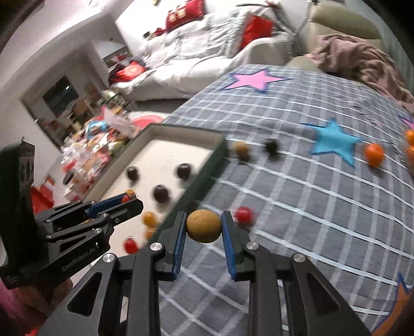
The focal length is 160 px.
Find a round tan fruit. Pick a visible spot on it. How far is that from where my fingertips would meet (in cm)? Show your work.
Where the fingertips would meet: at (204, 220), depth ~ 12.9 cm
Round tan fruit: at (203, 226), depth ~ 10.6 cm
Ahead = object depth - fingertip depth = 10.6 - 12.9 = -2.3 cm
Right of the fingertips ~ 0.0 cm
Down from the fingertips ~ -0.2 cm
Straight-line distance = sqrt(ahead**2 + right**2 + down**2) = sqrt((-2.3)**2 + 0.0**2 + (-0.2)**2) = 2.3 cm
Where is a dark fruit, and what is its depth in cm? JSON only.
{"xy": [272, 146], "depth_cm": 21.9}
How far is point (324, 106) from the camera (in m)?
0.255
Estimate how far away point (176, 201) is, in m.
0.193
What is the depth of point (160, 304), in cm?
14.4
